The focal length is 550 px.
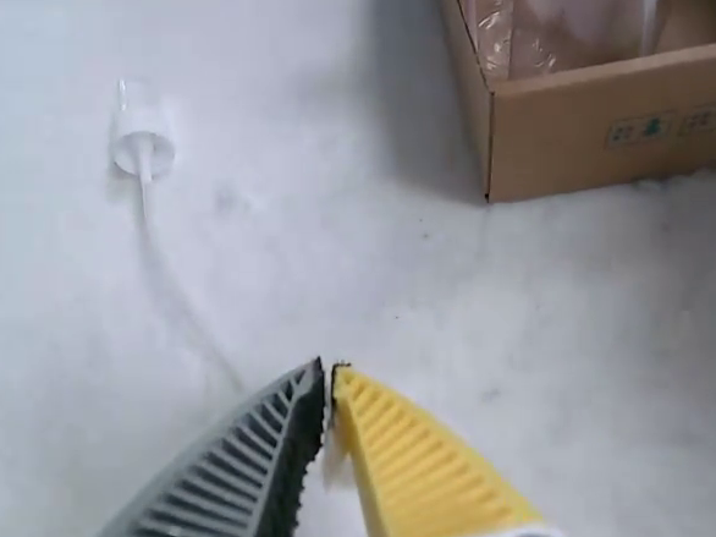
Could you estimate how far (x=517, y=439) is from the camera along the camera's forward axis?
191 millimetres

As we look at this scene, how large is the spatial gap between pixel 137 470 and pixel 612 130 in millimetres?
215

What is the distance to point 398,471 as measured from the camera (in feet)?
0.317

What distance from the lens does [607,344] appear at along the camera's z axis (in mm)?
202

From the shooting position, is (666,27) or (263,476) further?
(666,27)

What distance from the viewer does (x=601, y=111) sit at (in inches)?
7.70

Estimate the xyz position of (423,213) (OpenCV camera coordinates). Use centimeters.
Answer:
(2.8, -2.3, 23.3)

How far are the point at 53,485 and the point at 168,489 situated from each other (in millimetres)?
148

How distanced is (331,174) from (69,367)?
0.136m

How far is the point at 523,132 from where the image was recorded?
201 mm

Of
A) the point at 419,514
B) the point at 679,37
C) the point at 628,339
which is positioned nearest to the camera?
the point at 419,514

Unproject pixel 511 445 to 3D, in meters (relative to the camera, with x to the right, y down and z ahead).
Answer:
(0.053, 0.061, 0.190)

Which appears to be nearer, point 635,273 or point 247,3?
point 635,273

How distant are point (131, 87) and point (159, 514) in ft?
0.851

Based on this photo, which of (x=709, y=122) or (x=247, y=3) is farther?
(x=247, y=3)

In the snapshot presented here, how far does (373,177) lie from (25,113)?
0.641ft

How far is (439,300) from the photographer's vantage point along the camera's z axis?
216 mm

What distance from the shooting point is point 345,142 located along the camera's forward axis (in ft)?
0.839

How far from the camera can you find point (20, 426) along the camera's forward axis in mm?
214

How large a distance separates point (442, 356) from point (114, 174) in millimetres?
179

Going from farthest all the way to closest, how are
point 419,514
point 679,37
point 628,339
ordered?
point 679,37 > point 628,339 > point 419,514

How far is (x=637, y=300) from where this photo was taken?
0.206 m

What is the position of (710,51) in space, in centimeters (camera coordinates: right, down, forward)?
(11.5, -7.1, 18.0)
